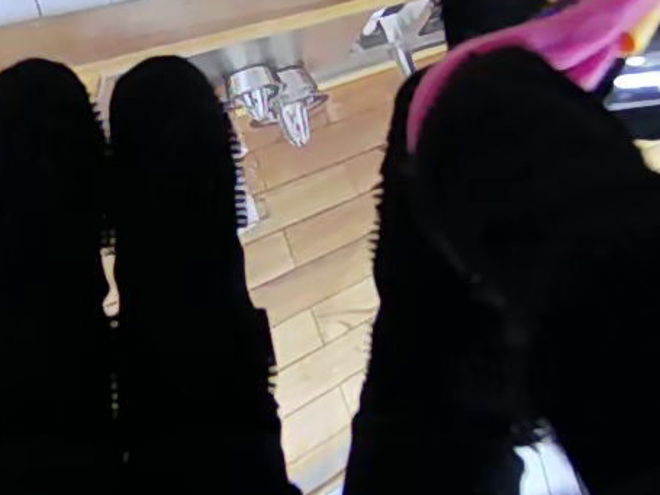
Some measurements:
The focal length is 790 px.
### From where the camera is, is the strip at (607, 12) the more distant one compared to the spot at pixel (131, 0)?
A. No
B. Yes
A

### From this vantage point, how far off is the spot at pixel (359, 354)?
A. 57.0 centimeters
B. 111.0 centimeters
A

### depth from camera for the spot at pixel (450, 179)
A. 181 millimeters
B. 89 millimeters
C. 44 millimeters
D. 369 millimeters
B

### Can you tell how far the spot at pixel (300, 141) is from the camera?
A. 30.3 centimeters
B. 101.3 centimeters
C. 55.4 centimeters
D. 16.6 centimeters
C

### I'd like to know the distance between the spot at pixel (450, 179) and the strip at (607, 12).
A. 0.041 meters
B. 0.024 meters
A

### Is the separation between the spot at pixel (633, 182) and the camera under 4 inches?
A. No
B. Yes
B

